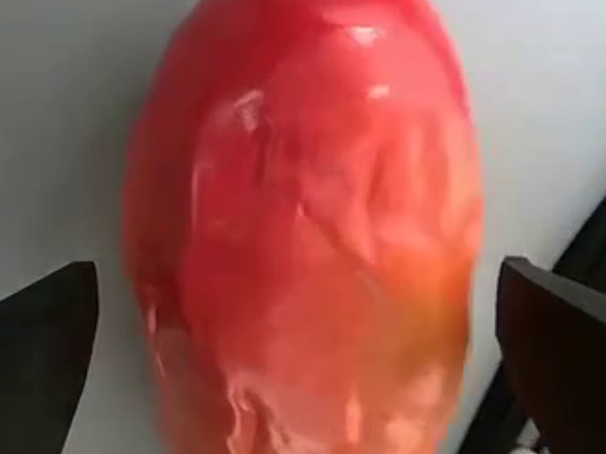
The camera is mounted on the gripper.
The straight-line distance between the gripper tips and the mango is 0.03 metres.
